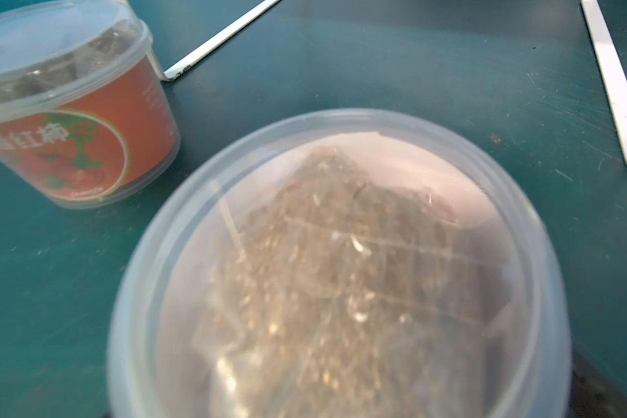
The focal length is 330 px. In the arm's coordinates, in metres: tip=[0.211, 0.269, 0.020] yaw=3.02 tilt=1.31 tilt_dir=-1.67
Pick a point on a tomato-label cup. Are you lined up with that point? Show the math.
Tomato-label cup: pixel (42, 78)
Going straight down, the gripper lands at: (365, 375)
Gap right in the picture ~ -0.117 m
Gap up in the picture ~ 0.074 m
Picture right, in the arm's axes = (cos(yaw), sin(yaw)) = (cos(3.02), sin(3.02)) = (-0.993, 0.121)
Picture up, in the arm's axes = (-sin(yaw), cos(yaw)) = (-0.121, -0.993)
Move = gap right * picture right + gap up * picture up = -0.117 * (-0.993, 0.121) + 0.074 * (-0.121, -0.993) = (0.107, -0.088) m
New position = tip + move = (0.211, 0.269) + (0.107, -0.088) = (0.318, 0.181) m
Distance to move = sqrt(0.107**2 + (-0.088)**2) = 0.139 m
Lined up (within 0.02 m)? 0.139 >= 0.02, so no
